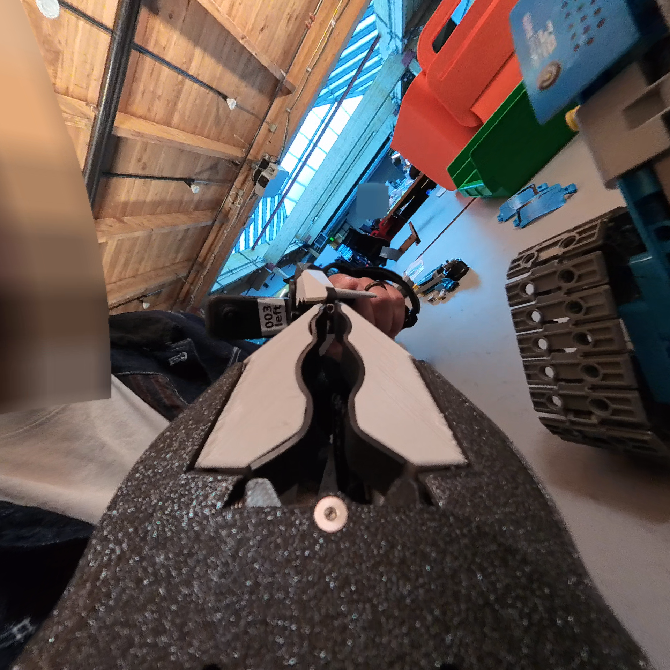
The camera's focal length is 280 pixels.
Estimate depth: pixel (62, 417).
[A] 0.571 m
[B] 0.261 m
B

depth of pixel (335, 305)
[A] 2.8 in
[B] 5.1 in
B

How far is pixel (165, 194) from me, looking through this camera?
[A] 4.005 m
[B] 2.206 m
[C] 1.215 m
A

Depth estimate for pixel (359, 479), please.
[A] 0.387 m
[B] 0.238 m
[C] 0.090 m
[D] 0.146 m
B

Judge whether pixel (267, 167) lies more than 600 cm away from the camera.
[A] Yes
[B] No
B

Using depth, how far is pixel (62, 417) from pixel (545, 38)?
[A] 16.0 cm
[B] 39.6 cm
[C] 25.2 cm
B

